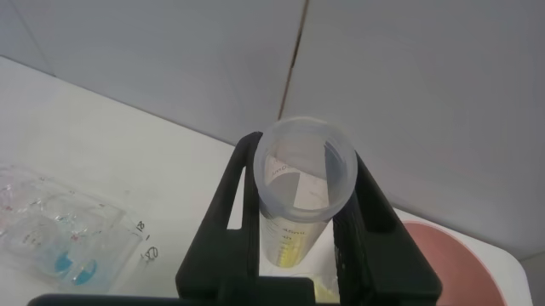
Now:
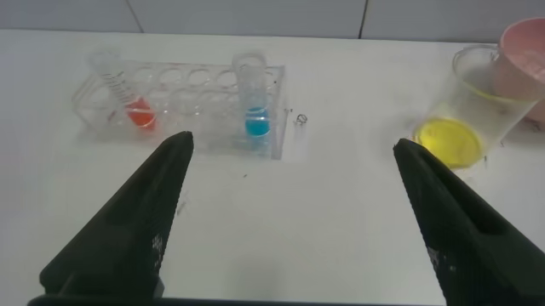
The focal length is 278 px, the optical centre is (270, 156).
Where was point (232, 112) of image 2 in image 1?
[66, 231]
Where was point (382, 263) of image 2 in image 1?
out of view
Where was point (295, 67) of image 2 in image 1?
[183, 175]
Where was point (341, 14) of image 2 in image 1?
[249, 131]
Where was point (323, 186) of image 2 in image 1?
out of view
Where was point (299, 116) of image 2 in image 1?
[150, 249]
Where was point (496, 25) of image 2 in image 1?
[397, 192]
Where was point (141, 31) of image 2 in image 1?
[51, 72]
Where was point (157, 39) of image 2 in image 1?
[64, 89]
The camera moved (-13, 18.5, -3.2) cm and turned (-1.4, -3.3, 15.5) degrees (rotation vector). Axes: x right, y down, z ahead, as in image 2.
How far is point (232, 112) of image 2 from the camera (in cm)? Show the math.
Same point in image 1: (66, 231)
Lens distortion: small
Corrected for the turn = (66, 231) rotated by (1.4, 3.3, -15.5) degrees = (116, 268)
Parallax in y = 268 − 112 = 156 px
Pixels from centre = 268 − 156 = 112 px
Depth = (focal length × move down − pixels from centre × move ahead) ÷ parallax = (278 × 18.5 − 112 × (-3.2)) ÷ 156 = (5143 − (-358.4)) ÷ 156 = 5501.4 ÷ 156 = 35.3 cm
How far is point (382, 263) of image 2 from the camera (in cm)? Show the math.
Same point in image 1: out of view, so can't triangulate
Depth ≈ 25.6 cm
